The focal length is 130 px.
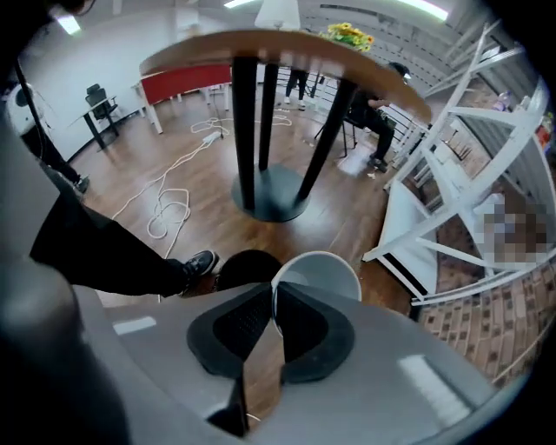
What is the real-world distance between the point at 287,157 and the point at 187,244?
1.014 meters

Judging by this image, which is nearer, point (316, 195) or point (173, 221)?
point (173, 221)

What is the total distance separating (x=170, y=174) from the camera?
82.5 centimetres

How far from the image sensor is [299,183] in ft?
3.062

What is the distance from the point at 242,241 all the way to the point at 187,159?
34.84 inches

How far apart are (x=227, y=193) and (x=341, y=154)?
1.301 meters

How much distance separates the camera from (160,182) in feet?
2.545

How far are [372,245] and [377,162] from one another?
1.146 metres

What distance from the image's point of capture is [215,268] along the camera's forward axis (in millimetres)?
592

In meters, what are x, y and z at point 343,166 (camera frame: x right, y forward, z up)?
(0.662, 1.182, 0.537)

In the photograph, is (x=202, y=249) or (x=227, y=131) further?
(x=227, y=131)

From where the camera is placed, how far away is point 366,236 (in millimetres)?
793

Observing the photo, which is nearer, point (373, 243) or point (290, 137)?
point (373, 243)

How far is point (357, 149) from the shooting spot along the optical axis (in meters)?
1.495

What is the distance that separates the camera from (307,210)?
832 millimetres

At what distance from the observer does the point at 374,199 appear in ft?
3.324

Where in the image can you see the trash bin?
(251, 264)

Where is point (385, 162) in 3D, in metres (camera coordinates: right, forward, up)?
(1.387, 1.331, 0.747)
